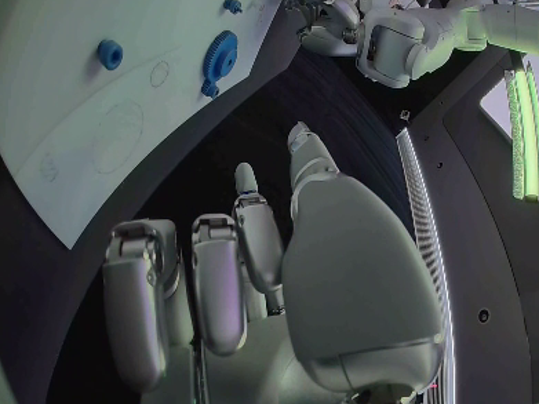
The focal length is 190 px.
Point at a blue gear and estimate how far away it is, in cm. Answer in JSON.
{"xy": [221, 57], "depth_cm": 19.0}
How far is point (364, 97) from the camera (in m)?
2.205
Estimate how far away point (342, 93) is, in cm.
184.6
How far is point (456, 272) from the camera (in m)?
1.008
